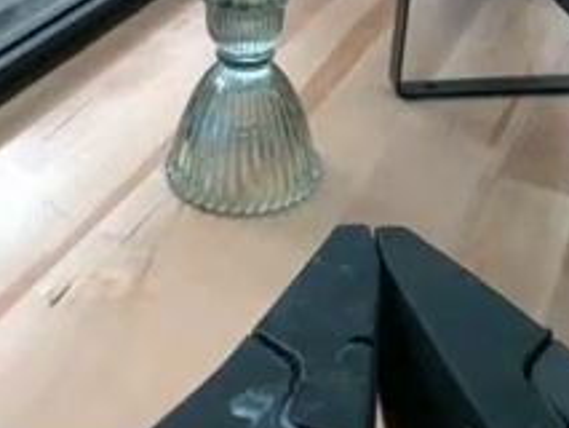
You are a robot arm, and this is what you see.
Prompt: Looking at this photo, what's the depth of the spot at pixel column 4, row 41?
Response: 17.7 in.

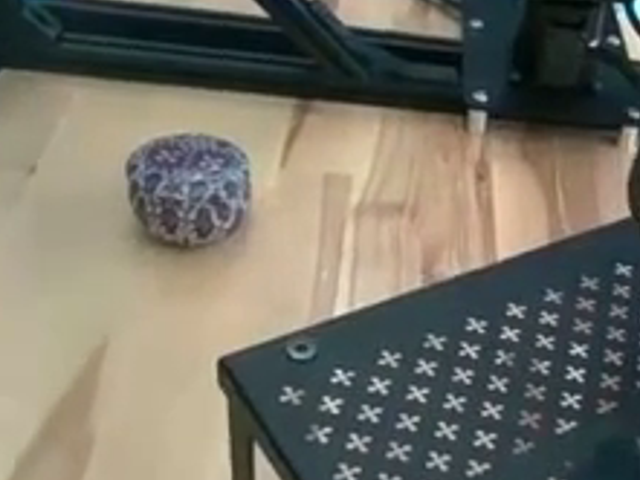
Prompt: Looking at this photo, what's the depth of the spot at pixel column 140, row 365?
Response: 18.7 in.

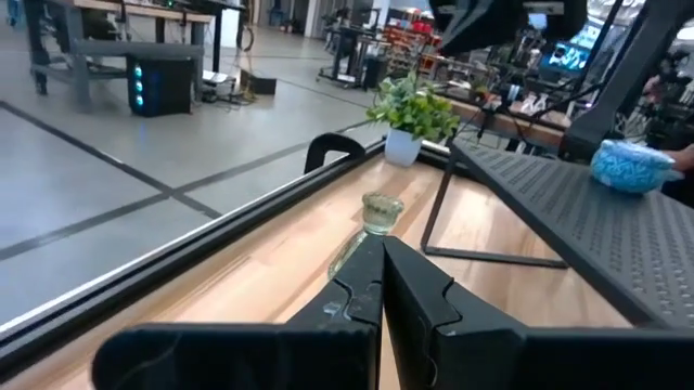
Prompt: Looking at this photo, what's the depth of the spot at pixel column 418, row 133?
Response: 24.6 in.

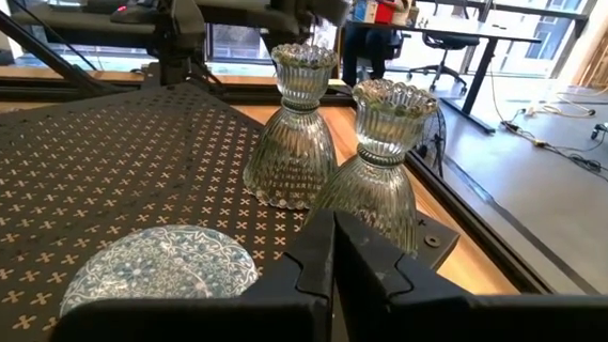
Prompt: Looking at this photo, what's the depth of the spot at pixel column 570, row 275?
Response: 65.6 in.

